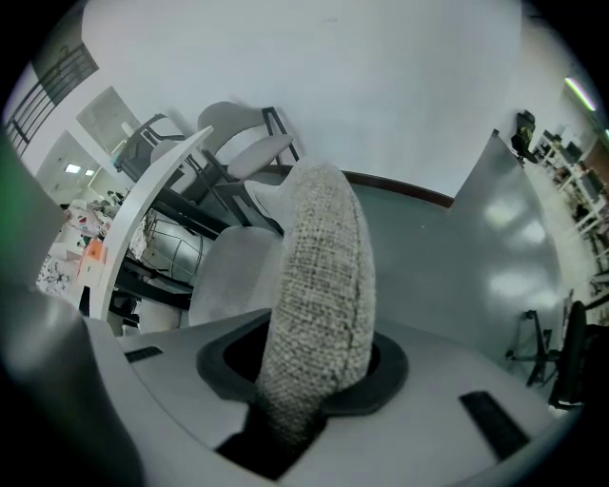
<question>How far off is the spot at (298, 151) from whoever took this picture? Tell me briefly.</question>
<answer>It's roughly 101 centimetres from the lens.</answer>
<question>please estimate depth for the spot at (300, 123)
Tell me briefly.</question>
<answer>It's 79 centimetres away.</answer>
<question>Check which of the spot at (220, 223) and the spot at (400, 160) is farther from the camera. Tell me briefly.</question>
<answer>The spot at (400, 160), by depth.</answer>
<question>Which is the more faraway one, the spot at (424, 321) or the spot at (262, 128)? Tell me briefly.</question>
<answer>Farther: the spot at (262, 128)</answer>
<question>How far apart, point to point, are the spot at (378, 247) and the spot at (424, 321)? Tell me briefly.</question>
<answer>Best guess: 49 centimetres.</answer>
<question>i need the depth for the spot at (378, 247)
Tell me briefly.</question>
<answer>It's 80 centimetres away.</answer>
